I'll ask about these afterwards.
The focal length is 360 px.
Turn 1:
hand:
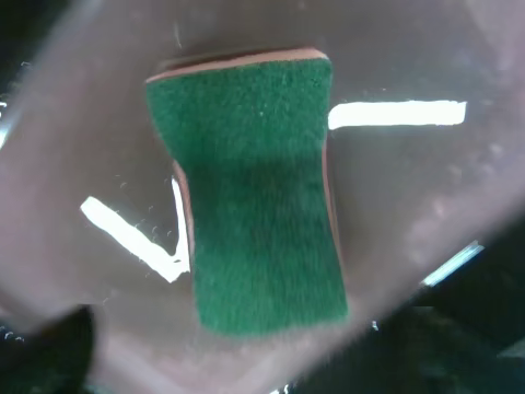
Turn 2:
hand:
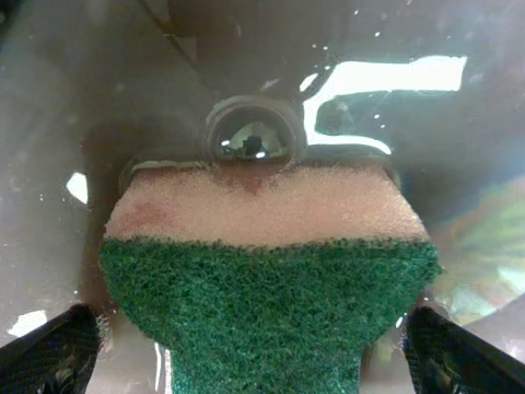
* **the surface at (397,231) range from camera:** 6.4 cm.
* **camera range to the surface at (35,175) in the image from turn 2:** 7.5 cm.
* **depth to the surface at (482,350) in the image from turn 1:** 6.9 cm.
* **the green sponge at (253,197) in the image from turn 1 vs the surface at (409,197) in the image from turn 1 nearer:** The green sponge at (253,197) in the image from turn 1.
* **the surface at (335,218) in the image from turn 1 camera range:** 14.2 cm.
